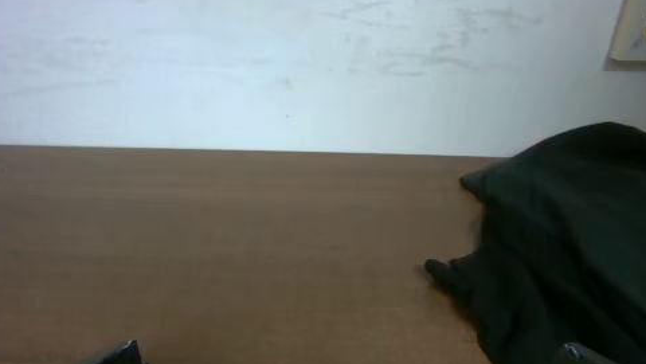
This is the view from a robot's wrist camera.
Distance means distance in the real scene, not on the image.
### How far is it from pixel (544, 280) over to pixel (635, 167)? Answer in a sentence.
My estimate is 12.2 inches.

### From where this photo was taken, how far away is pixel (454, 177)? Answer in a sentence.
It's roughly 21.9 inches from the lens.

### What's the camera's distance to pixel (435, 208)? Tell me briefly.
Close to 19.2 inches.

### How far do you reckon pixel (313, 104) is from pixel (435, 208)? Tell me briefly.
8.9 inches

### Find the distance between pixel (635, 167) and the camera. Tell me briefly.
Maybe 21.0 inches.

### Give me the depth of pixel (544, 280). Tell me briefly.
Depth: 13.4 inches.

